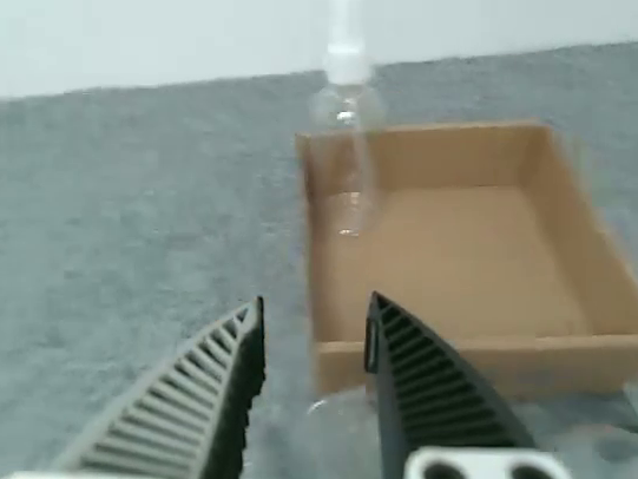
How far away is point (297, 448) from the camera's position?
26.0cm

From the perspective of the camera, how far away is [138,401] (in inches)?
3.68

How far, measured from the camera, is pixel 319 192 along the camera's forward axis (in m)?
0.363

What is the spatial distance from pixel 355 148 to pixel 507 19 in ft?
0.867

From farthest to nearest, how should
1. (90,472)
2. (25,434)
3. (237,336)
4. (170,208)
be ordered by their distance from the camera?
(170,208) → (25,434) → (237,336) → (90,472)

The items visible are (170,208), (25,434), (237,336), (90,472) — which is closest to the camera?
(90,472)

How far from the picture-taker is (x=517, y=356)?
23.4cm

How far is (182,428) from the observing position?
0.087 m

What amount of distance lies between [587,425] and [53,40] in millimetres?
448

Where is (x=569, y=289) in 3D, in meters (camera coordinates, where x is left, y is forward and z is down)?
(-0.148, 0.315, 0.030)

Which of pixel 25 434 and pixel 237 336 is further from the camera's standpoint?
pixel 25 434

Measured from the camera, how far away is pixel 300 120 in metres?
0.430

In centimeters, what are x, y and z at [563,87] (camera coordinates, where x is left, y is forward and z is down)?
(-20.8, 44.9, -12.9)

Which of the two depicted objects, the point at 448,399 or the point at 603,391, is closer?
the point at 448,399

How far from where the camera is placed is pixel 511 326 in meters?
0.300

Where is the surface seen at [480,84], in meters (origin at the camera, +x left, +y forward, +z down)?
(-0.139, 0.455, -0.134)

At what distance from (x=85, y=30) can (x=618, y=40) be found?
0.476 meters

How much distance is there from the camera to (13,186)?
38.6 centimetres

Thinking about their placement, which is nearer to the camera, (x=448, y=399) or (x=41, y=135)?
(x=448, y=399)

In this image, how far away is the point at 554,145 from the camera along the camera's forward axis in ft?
1.064

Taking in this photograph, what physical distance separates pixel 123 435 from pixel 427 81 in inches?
16.88
